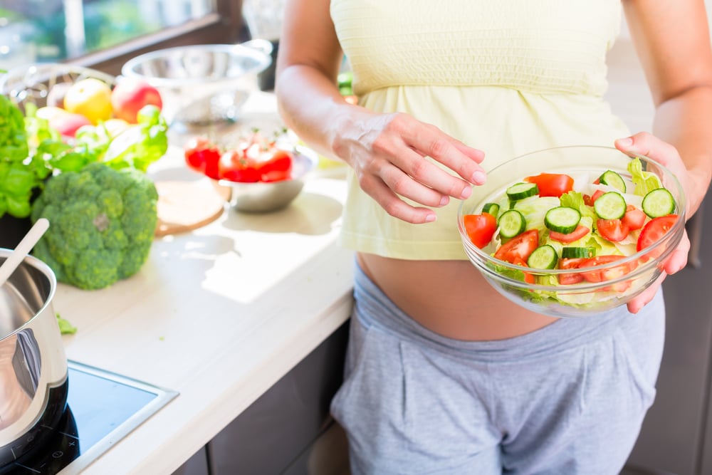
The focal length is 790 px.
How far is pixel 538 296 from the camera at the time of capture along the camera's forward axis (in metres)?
0.86

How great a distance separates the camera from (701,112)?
1.07 metres

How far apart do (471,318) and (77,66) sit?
1.17m

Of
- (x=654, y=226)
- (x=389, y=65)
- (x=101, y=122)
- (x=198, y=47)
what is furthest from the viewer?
(x=198, y=47)

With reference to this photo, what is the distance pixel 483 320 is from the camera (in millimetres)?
1087

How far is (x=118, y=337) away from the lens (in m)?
1.10

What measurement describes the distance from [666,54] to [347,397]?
0.68 m

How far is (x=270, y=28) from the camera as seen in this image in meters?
2.16

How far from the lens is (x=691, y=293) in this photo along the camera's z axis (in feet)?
5.37

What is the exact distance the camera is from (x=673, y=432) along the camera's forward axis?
1771 mm

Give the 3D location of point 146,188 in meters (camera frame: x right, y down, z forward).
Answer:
(-0.33, -0.08, 1.24)

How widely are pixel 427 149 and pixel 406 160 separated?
3 centimetres

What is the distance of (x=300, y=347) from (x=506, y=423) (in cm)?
33

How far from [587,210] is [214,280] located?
602 mm

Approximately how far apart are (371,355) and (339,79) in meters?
0.83

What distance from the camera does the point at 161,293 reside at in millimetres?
1214

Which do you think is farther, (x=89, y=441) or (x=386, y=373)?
(x=386, y=373)

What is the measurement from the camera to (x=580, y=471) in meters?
1.20

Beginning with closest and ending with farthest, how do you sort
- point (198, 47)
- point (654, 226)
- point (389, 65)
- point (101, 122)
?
point (654, 226)
point (389, 65)
point (101, 122)
point (198, 47)

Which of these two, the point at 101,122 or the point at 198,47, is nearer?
the point at 101,122

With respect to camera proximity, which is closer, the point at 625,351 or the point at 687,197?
the point at 687,197

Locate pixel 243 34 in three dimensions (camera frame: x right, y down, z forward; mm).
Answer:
(-342, -618, 2402)

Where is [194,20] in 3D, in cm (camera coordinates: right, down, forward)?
(-47, -63, 229)
